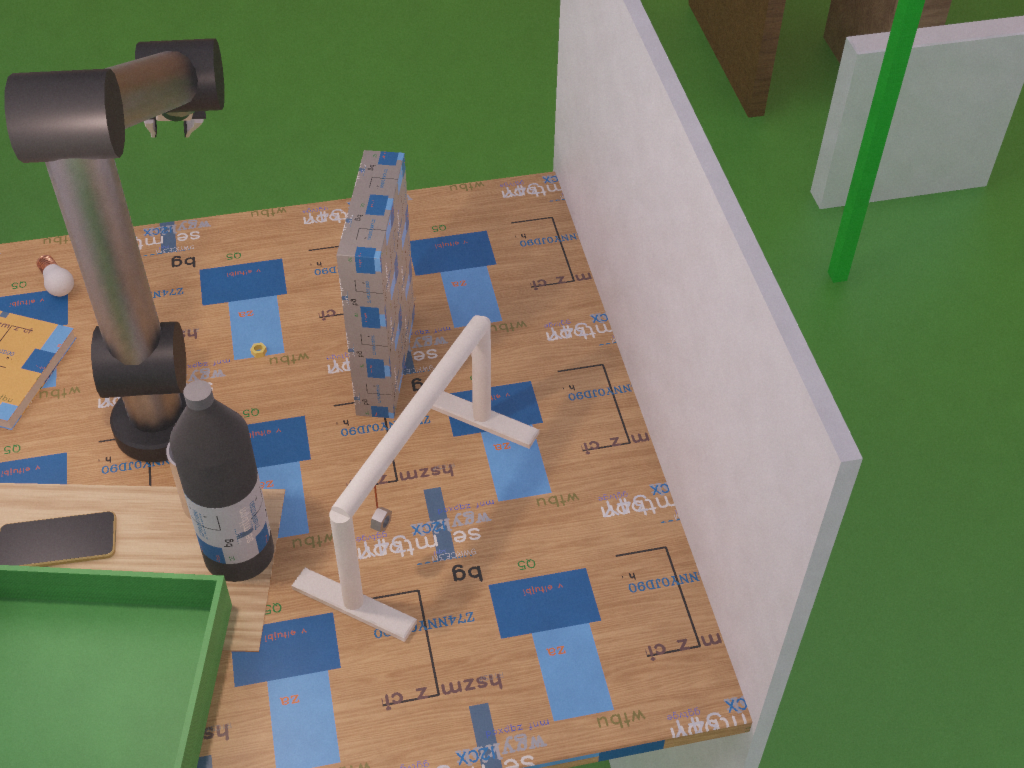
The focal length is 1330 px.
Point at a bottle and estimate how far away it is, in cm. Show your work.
Location: (221, 486)
Opposite edges: (183, 488), (257, 472)
Size in pixels = √((257 - 183)² + (488 - 472)²) = 76 px
True size ≈ 8.4 cm
Depth = focal length · true size / size in pixels = 1330 · 8.4 / 76 = 147.0 cm
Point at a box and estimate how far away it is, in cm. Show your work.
Location: (377, 282)
Opposite edges: (366, 150), (384, 417)
Size in pixels = √((384 - 366)² + (417 - 150)²) = 268 px
True size ≈ 36.0 cm
Depth = focal length · true size / size in pixels = 1330 · 36.0 / 268 = 178.7 cm
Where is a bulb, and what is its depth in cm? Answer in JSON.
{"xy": [55, 276], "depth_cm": 194.4}
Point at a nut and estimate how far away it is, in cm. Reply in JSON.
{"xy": [381, 519], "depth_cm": 157.3}
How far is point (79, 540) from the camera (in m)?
1.677
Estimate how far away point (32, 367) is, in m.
1.853
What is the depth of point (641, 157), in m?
1.639
